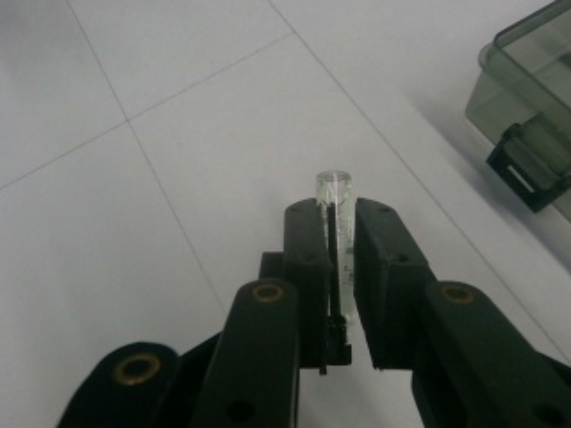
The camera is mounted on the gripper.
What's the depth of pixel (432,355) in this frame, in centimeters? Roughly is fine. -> Approximately 7 cm.
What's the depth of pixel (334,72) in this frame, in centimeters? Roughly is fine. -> Approximately 18 cm.
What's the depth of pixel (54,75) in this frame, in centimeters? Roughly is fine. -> Approximately 20 cm.
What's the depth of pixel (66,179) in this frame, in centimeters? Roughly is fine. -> Approximately 18 cm.
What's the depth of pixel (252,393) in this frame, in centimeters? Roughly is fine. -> Approximately 5 cm.
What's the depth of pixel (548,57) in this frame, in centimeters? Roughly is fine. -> Approximately 16 cm.
